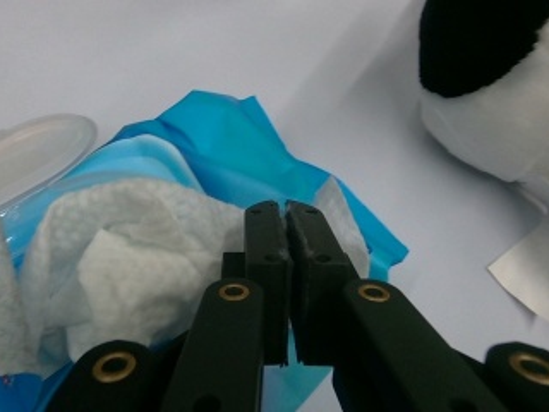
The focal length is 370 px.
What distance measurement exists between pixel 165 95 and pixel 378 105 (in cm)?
13.5

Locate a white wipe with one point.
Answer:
(122,258)

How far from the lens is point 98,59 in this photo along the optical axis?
24.0 centimetres

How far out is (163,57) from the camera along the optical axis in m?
0.245

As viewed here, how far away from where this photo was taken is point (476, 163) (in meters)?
0.204

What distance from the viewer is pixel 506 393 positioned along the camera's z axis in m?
0.055

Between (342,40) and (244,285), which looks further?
(342,40)

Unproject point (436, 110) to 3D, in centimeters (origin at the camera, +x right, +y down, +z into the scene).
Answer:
(8.4, -5.0, 20.0)

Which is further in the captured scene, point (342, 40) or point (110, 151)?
point (342, 40)

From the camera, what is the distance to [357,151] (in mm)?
225

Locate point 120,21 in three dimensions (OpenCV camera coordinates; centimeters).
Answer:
(-11.0, -13.2, 25.7)

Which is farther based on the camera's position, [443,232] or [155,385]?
[443,232]

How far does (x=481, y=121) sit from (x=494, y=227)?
0.063 meters

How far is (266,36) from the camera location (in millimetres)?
261

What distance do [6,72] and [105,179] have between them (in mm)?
187

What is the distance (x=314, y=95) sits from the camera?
9.49 inches

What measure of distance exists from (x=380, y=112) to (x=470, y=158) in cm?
6.2

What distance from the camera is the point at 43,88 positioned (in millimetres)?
226
